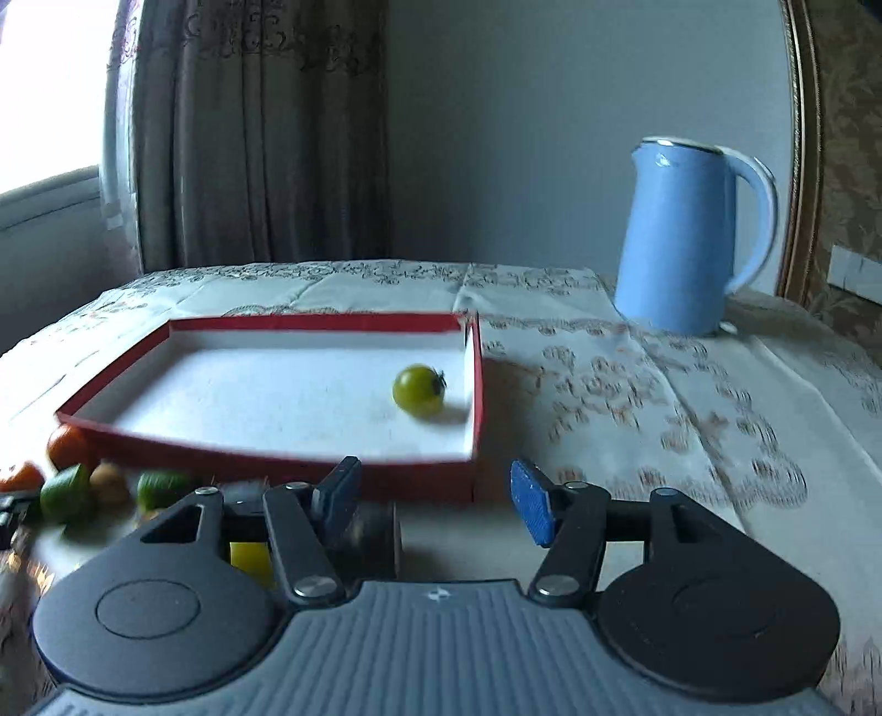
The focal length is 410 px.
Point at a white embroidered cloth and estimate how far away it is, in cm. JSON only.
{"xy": [761, 418], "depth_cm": 27.3}
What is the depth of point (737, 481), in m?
0.215
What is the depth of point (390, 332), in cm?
36.7
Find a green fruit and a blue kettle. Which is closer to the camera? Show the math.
Green fruit: pixel (418, 391), depth ≈ 27.4 cm
Blue kettle: pixel (675, 284), depth ≈ 41.3 cm
Compare the depths: 27.4 < 41.3
Answer: green fruit
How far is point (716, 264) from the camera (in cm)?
38.7
